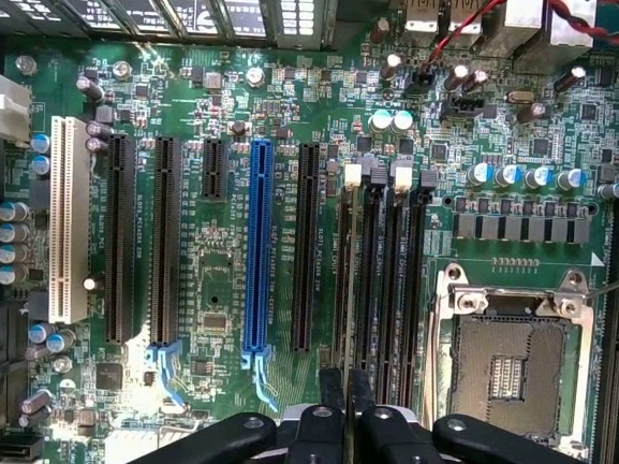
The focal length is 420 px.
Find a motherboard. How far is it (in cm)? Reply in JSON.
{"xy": [251, 219], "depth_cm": 17.9}
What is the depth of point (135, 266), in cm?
18.7
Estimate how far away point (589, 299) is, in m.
0.19
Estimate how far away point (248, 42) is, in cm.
18.1
